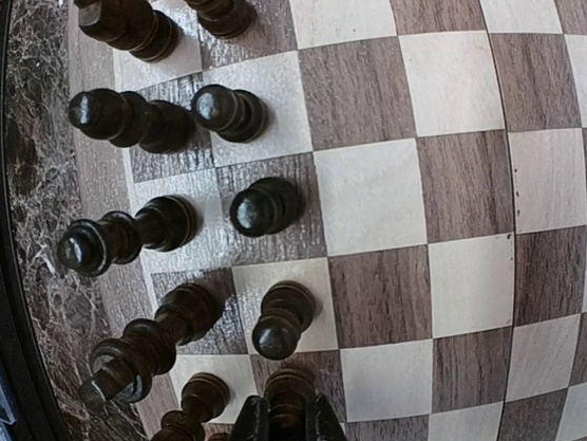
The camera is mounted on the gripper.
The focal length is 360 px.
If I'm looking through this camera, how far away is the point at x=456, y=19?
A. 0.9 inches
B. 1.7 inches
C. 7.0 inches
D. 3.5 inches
D
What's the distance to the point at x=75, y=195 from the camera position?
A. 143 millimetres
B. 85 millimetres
A
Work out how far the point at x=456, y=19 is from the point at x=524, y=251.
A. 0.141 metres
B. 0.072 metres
B
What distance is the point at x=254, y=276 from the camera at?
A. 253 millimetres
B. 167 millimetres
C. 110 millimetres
C
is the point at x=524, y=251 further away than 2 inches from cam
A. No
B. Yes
B
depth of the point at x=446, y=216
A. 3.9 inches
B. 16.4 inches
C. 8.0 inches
A
